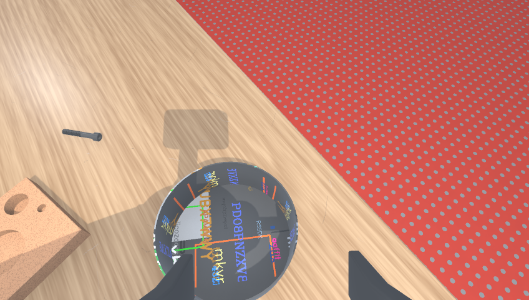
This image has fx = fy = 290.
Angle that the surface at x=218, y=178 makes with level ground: 87°
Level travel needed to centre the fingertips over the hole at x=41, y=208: 0.214 m
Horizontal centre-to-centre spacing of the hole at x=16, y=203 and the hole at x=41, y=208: 0.024 m
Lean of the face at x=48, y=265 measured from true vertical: 1°
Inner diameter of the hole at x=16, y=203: 0.020 m
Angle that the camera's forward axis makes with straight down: 31°
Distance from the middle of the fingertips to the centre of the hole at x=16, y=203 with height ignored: 0.238 m
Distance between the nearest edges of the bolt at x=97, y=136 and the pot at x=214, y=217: 0.128 m
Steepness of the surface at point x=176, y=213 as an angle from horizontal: 87°
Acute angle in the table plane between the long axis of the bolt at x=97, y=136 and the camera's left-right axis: 10°
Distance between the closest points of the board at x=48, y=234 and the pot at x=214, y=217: 0.075 m
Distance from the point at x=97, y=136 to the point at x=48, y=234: 0.106 m
